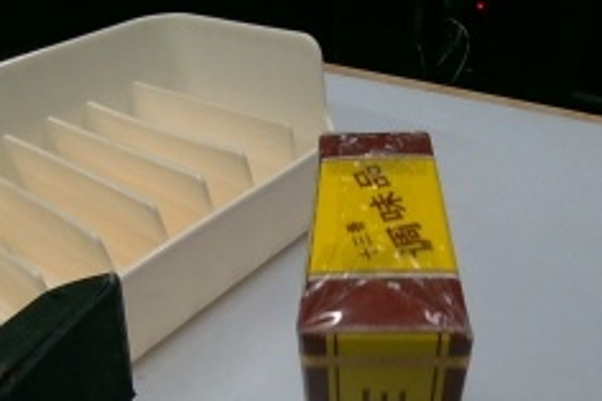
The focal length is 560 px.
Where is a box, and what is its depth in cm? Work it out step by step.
Position in the image: (383, 343)
Edge pixels: (302, 358), (468, 358)
Apparent span = 468 - 302 = 166 px
Actual span ≈ 1.9 cm
Distance = focal length * actual span / apparent span = 560 * 1.9 / 166 = 6.4 cm
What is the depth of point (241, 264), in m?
0.254
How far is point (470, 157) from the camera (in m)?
0.350
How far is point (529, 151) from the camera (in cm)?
34.9
